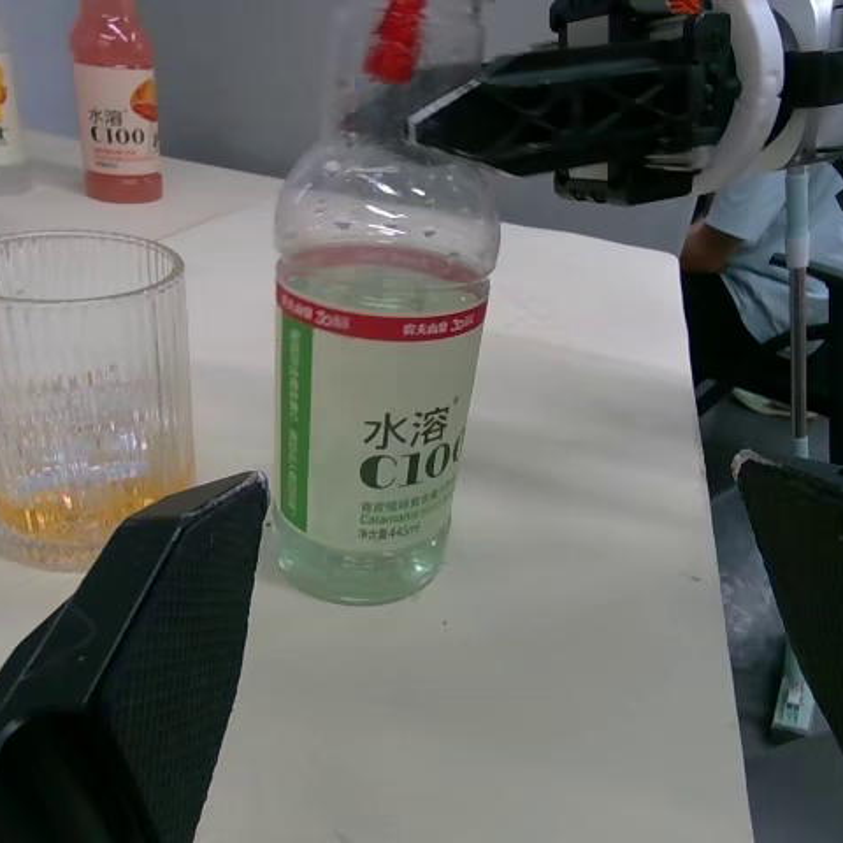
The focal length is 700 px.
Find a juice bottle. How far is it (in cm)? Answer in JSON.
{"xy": [113, 51], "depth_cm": 54.1}
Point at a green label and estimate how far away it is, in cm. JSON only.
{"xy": [295, 338], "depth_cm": 19.3}
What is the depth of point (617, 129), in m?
0.176
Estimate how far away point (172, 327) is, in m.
0.214
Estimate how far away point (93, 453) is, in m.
0.209
